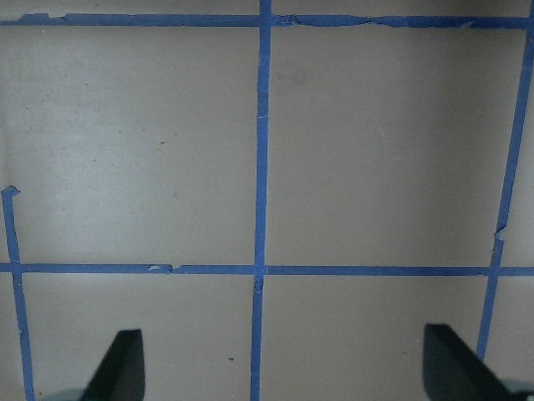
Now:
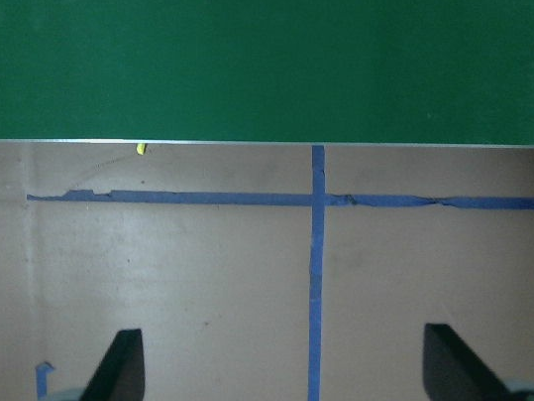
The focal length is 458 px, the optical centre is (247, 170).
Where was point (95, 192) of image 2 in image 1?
[50, 15]
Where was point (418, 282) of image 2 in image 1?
[354, 98]
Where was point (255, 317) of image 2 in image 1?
[207, 135]
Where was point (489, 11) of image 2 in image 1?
out of view
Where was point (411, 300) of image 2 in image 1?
[347, 115]
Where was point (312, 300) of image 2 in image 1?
[259, 117]
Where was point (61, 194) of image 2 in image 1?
[17, 18]
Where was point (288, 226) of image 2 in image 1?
[237, 47]
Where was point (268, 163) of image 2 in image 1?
out of view
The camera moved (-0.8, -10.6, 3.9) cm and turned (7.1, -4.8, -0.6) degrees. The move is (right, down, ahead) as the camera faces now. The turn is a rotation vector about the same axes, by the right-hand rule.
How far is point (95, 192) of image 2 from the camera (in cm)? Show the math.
Same point in image 1: (50, 15)
Lens distortion: small
With the camera's turn undone = (50, 15) rotated by (-7.1, 4.8, 0.6) degrees = (101, 78)
Shift in y = 78 - 192 = -114 px
Pixels from centre = 78 - 170 = -92 px
Depth = (focal length * move down - pixels from centre * move ahead) / shift = (458 * (-10.6) - (-92) * 3.9) / (-114) = (-4854.8 - (-358.8)) / (-114) = -4496 / (-114) = 39.4 cm
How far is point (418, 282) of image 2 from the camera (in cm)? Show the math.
Same point in image 1: (354, 98)
Lens distortion: small
With the camera's turn undone = (354, 98) rotated by (-7.1, 4.8, 0.6) degrees = (394, 156)
Shift in y = 156 - 282 = -126 px
Pixels from centre = 156 - 170 = -14 px
Depth = (focal length * move down - pixels from centre * move ahead) / shift = (458 * (-10.6) - (-14) * 3.9) / (-126) = (-4854.8 - (-54.6)) / (-126) = -4800.2 / (-126) = 38.1 cm
